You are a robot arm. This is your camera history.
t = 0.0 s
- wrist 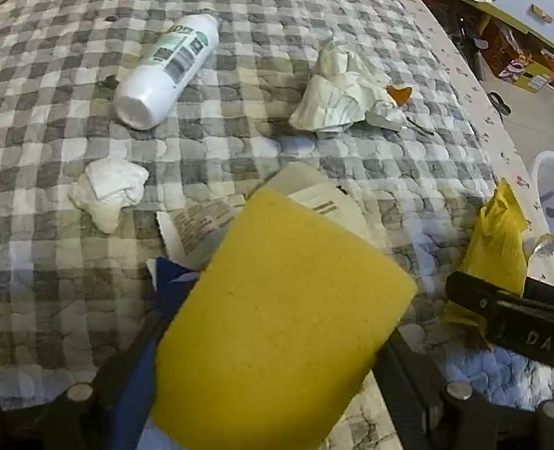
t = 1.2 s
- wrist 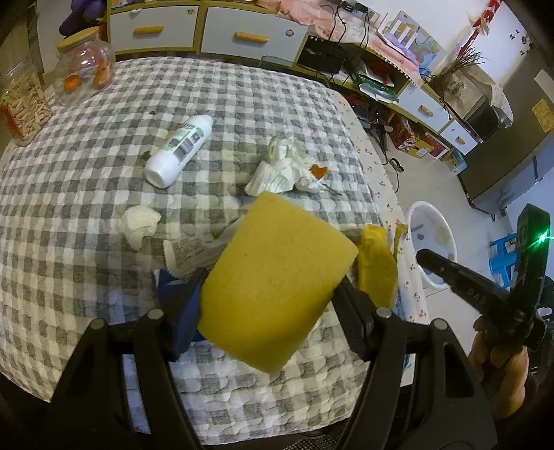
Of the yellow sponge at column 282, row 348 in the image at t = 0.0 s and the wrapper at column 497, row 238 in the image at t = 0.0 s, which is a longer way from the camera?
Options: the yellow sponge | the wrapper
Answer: the wrapper
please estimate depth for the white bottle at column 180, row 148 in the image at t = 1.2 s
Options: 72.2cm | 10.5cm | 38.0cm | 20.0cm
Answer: 20.0cm
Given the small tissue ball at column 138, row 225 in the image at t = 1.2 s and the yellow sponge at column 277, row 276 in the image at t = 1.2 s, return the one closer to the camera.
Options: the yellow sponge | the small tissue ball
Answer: the yellow sponge
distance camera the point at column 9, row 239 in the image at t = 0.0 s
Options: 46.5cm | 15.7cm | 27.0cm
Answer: 15.7cm
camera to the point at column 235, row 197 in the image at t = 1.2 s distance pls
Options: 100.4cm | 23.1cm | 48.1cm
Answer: 23.1cm
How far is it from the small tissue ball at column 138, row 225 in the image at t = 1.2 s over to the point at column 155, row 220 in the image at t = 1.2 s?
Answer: 2.0cm
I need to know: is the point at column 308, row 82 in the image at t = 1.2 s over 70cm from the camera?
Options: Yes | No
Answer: No
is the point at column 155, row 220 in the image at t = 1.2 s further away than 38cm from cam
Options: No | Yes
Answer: No
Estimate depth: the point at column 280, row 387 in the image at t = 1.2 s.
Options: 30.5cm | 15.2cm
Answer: 15.2cm
